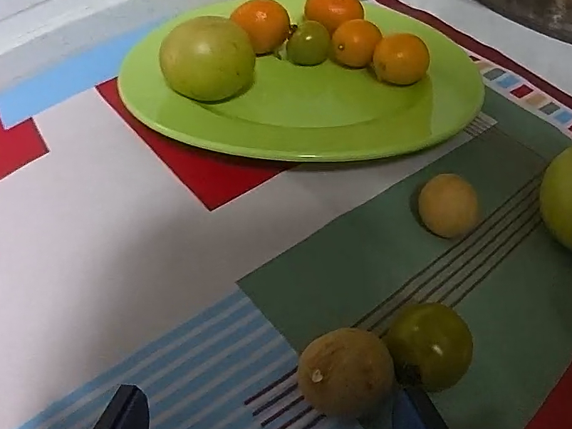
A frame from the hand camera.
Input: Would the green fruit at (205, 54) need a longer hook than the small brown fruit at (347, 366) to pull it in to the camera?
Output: yes
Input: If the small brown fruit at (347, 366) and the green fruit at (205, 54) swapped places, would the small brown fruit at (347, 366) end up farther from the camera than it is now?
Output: yes
